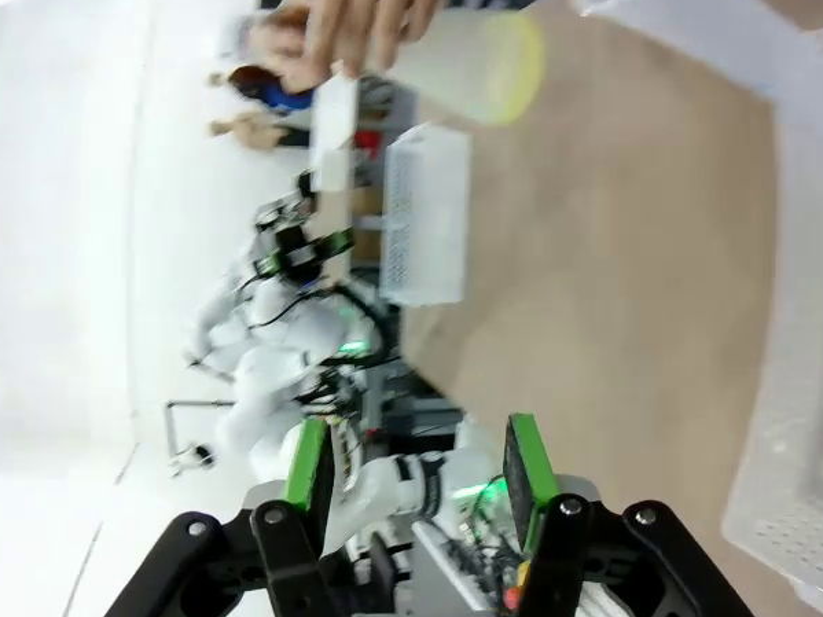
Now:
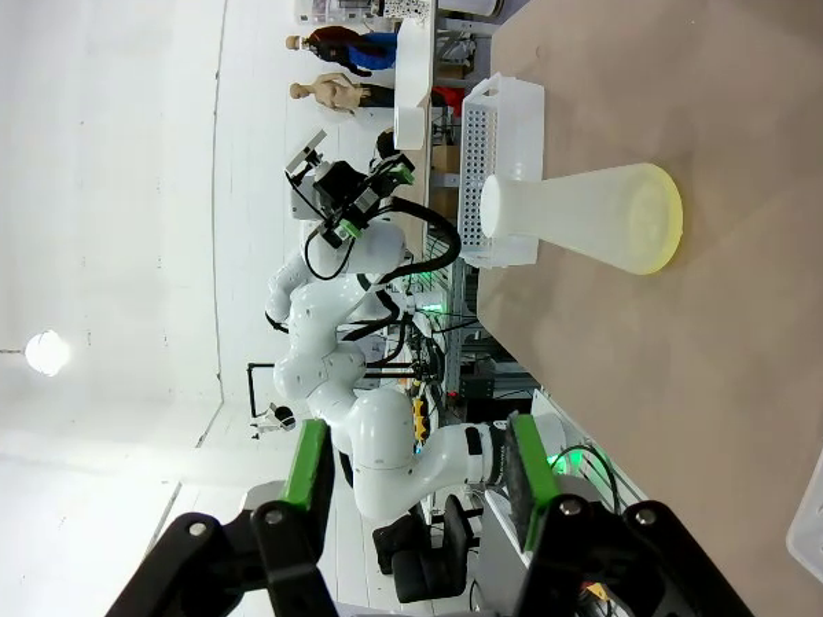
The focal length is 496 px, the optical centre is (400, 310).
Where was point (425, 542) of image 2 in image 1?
[350, 579]
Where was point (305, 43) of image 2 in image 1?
[227, 81]
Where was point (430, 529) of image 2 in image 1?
[355, 566]
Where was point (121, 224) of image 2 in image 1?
[38, 257]
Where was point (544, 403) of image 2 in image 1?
[469, 434]
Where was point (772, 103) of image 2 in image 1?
[687, 155]
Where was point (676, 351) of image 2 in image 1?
[599, 375]
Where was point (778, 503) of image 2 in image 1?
[703, 501]
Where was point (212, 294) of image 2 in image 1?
[127, 332]
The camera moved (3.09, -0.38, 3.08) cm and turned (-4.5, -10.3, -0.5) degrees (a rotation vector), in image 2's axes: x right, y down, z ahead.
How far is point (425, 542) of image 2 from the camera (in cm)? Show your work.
Match in image 1: (350, 579)
Lens distortion: too large to triangulate
Depth ≈ 265.5 cm
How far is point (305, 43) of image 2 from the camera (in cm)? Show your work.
Match in image 1: (227, 81)
Lens distortion: too large to triangulate
Depth ≈ 373.0 cm
